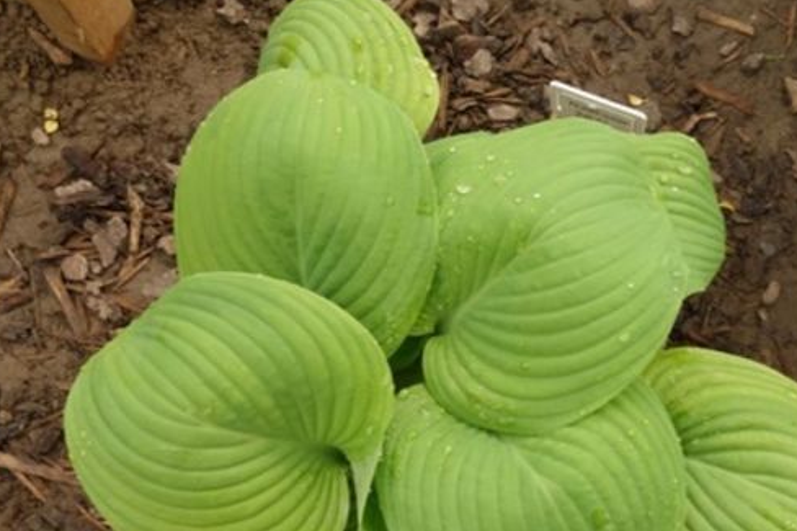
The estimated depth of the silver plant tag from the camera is 1195 millimeters.
